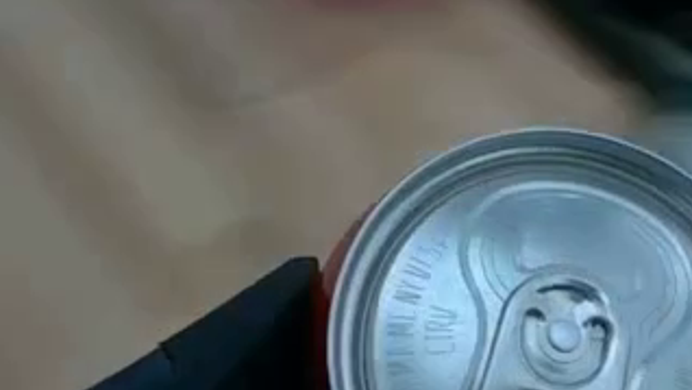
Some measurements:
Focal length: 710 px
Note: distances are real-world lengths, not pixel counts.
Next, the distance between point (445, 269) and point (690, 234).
Approximately 3.4 cm.
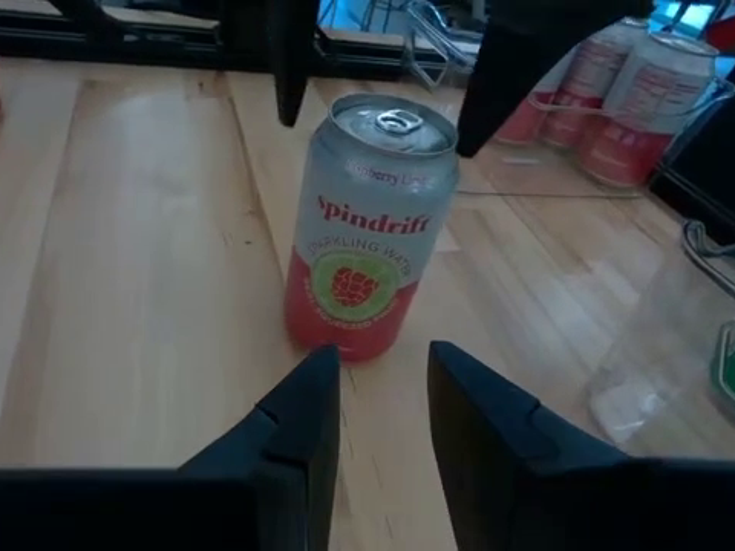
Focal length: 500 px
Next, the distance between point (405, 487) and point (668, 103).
Approximately 39.9 cm.
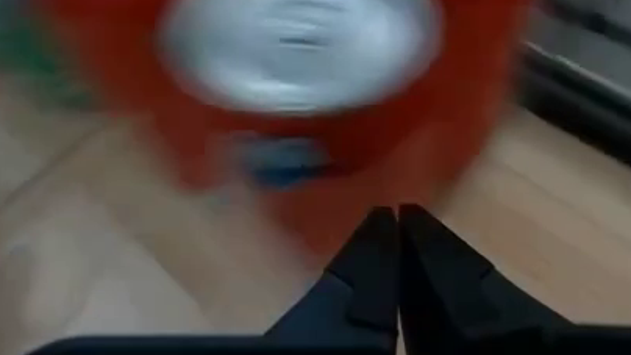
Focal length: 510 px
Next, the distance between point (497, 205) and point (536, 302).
Approximately 16.2 cm.
